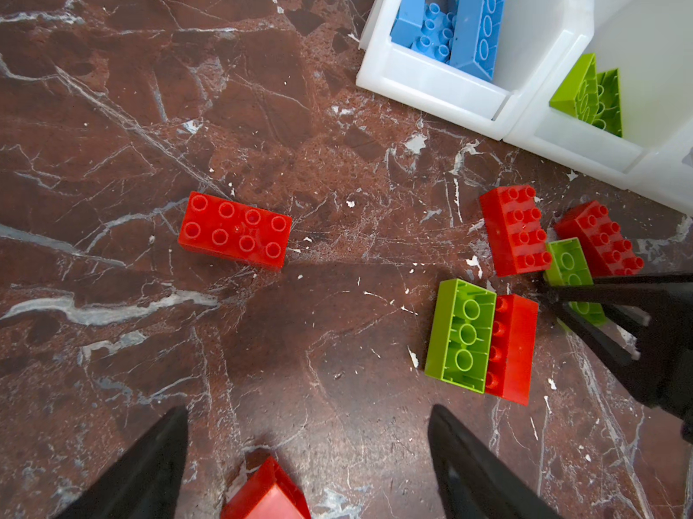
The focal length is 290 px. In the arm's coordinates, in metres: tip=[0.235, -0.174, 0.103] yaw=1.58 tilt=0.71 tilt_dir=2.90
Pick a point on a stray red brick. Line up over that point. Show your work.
Stray red brick: at (267, 490)
Spot straight below the gripper: (273, 378)
Error right in the image ~ -0.005 m
Error up in the image ~ -0.046 m
Image right, in the arm's axes = (cos(yaw), sin(yaw)) = (cos(1.58), sin(1.58)) = (-0.009, 1.000)
Image up, in the arm's axes = (-sin(yaw), cos(yaw)) = (-1.000, -0.009)
Move = error right * image right + error up * image up = -0.005 * (-0.009, 1.000) + (-0.046) * (-1.000, -0.009) = (0.046, -0.005) m
New position = tip + move = (0.235, -0.174) + (0.046, -0.005) = (0.281, -0.179) m
Distance to move = sqrt(0.046**2 + (-0.005)**2) = 0.046 m
Lined up before moving (within 0.02 m)? 0.046 >= 0.02, so no
